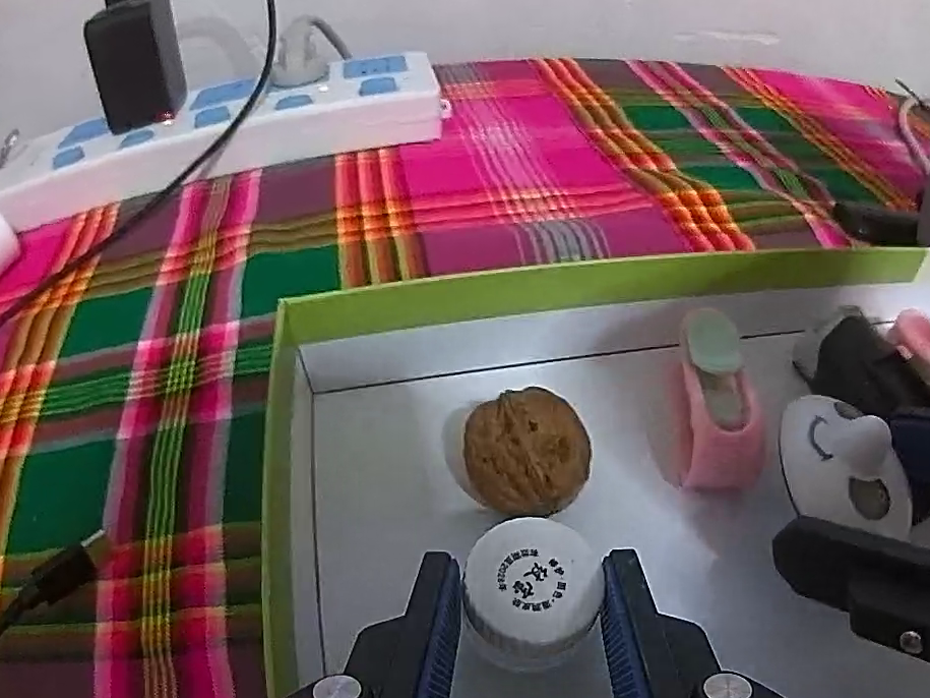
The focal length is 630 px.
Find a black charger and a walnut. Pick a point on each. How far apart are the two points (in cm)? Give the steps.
Black charger: at (134, 64), depth: about 21.9 cm
Walnut: at (527, 450), depth: about 13.5 cm
Difference in the image plane: about 25.3 cm
Depth difference = 21.9 - 13.5 = 8.4 cm
Straight-line distance = sqrt(difference in the image plane^2 + depth difference^2) = sqrt(25.3^2 + 8.4^2) = 26.7 cm
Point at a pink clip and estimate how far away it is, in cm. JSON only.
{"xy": [718, 402], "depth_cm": 14.9}
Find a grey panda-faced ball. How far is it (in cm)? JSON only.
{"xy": [840, 458], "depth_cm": 12.1}
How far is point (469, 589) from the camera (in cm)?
11.1
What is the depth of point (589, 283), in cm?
16.0
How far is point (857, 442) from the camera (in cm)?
12.2
